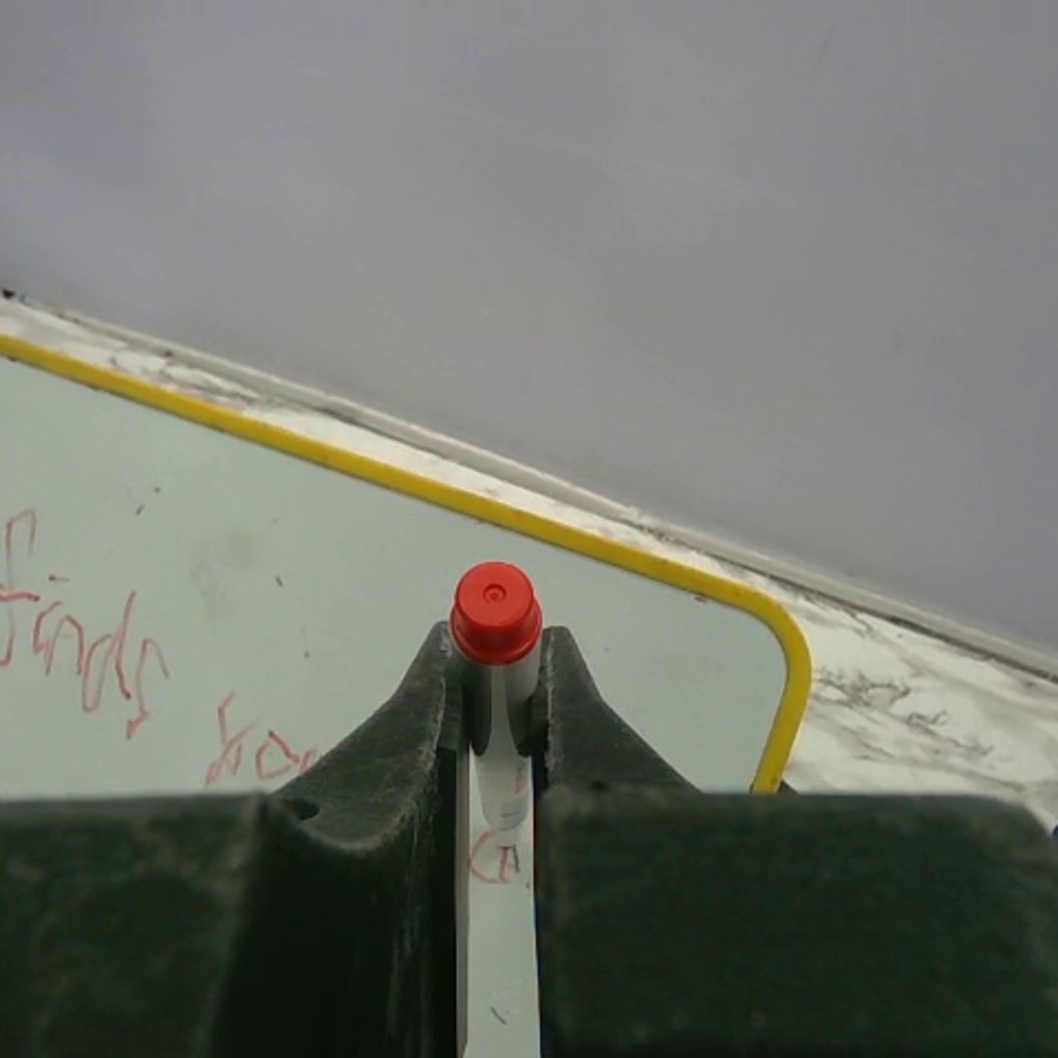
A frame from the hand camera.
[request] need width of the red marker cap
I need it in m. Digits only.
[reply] 0.011
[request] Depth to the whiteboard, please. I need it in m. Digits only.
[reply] 0.231
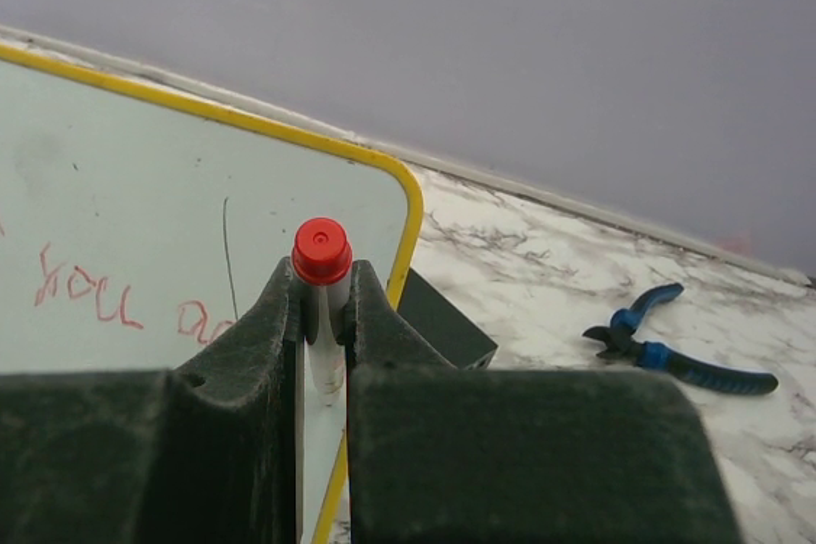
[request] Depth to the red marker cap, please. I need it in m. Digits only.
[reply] 0.098
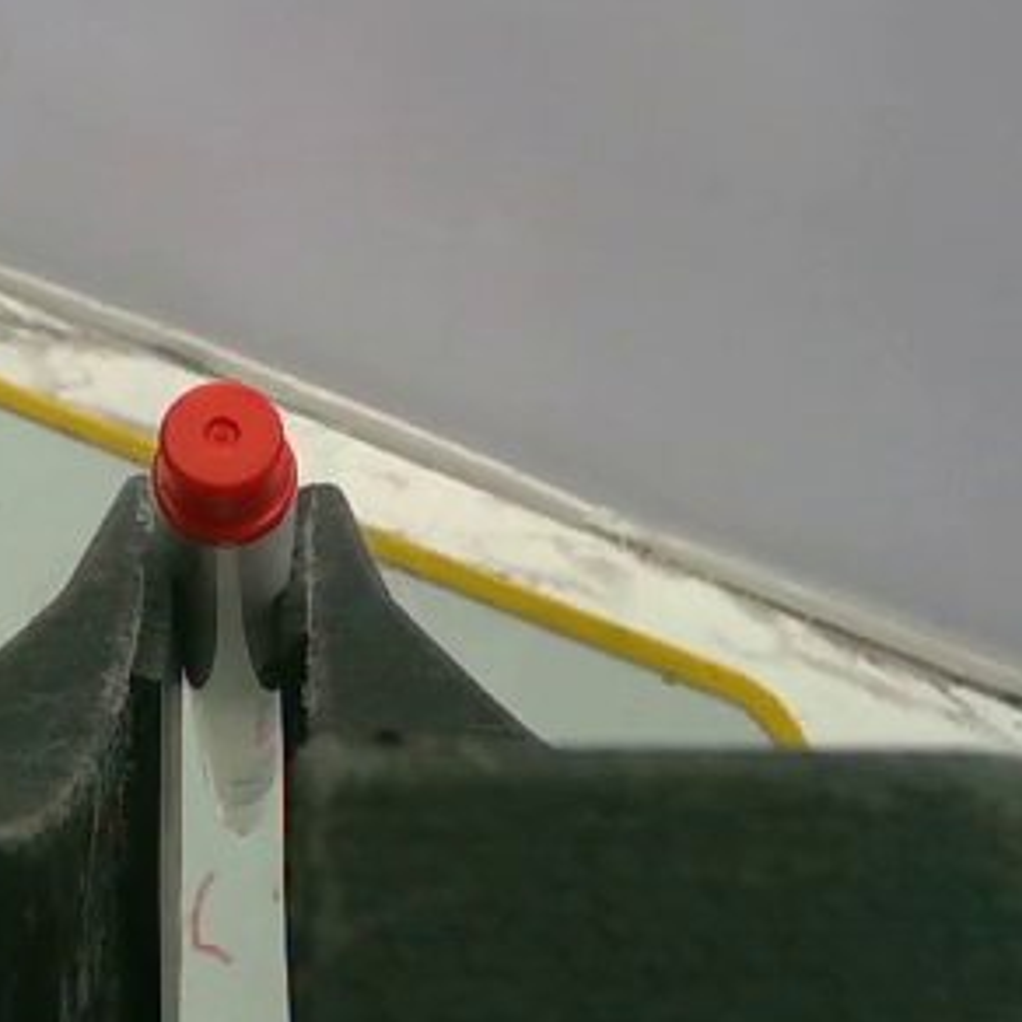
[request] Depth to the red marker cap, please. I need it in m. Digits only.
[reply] 0.098
